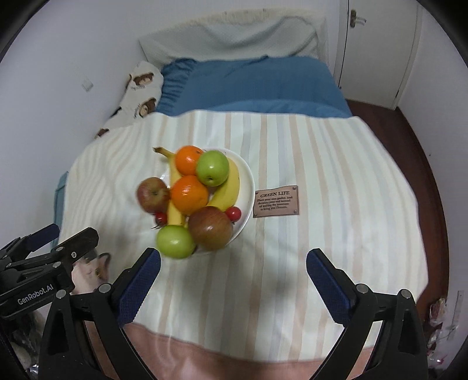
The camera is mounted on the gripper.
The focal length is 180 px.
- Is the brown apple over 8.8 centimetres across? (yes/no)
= no
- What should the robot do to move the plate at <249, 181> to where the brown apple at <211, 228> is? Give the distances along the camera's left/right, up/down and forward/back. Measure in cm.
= left: 5.4, down: 6.5 and back: 6.7
